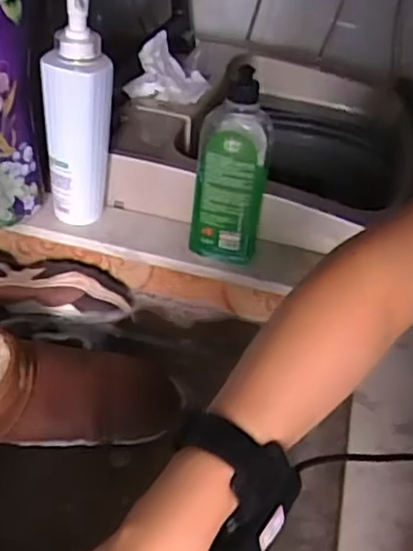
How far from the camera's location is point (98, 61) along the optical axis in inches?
26.19

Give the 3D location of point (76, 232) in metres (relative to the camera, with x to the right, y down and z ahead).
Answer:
(-0.149, -0.050, 0.753)

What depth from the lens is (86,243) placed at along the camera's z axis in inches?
29.66

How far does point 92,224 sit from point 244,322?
0.211 meters

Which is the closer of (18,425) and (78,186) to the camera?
(18,425)

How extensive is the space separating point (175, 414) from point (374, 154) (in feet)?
2.511

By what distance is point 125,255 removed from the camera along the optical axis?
745 mm

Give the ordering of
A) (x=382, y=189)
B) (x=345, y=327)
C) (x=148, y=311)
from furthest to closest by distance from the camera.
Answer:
(x=382, y=189)
(x=148, y=311)
(x=345, y=327)

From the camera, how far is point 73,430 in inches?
23.22

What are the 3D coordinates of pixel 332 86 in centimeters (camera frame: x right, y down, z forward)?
(23.4, -35.2, 120.4)

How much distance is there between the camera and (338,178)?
1231 mm

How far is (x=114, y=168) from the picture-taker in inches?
31.26

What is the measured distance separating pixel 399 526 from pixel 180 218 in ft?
1.477

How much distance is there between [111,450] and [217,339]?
0.192 m

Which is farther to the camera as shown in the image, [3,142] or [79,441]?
[3,142]

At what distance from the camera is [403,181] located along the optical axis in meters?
1.204

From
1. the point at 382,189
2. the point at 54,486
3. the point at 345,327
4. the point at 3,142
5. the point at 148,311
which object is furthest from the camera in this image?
the point at 382,189

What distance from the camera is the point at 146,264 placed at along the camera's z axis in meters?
0.748

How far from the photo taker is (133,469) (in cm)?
57.8

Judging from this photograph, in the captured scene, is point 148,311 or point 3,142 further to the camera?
point 148,311

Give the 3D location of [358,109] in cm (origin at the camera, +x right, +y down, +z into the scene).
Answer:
(27.2, -29.9, 115.9)

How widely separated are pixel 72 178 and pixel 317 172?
0.619m

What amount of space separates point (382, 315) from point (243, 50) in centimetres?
94.6
